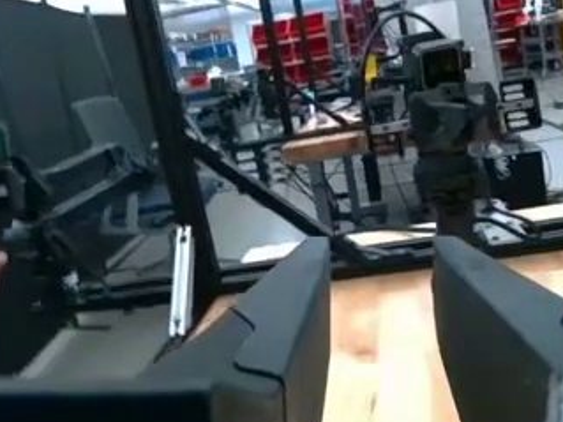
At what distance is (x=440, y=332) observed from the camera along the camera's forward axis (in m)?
0.099

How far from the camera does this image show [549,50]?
17.038 ft

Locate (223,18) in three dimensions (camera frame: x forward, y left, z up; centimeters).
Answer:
(520.6, 52.8, 176.2)

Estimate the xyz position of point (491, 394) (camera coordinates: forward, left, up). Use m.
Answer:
(0.078, -0.029, -0.025)

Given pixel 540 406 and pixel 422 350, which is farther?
pixel 422 350

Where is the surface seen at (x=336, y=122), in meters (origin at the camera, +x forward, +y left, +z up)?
(2.446, -0.237, 0.380)

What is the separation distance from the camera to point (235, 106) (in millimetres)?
2540

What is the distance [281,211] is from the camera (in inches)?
31.48

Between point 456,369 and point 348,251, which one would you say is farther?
point 348,251

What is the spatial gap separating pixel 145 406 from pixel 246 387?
0.067 feet

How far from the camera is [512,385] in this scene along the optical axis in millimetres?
71

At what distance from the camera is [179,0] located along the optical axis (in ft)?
17.010

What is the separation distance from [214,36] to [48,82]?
217.0cm

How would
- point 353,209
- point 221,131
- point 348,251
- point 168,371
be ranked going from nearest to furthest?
point 168,371, point 348,251, point 221,131, point 353,209

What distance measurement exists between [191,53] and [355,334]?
494.4 cm

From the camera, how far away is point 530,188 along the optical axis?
2504 mm

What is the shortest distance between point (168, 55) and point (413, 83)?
0.337 m

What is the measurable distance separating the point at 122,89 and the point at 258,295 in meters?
4.204

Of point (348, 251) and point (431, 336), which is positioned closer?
point (431, 336)

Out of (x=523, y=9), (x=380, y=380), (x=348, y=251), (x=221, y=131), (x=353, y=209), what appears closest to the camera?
(x=380, y=380)

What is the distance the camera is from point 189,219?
0.811m

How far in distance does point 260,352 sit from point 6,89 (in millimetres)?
3283

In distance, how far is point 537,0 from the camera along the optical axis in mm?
5109
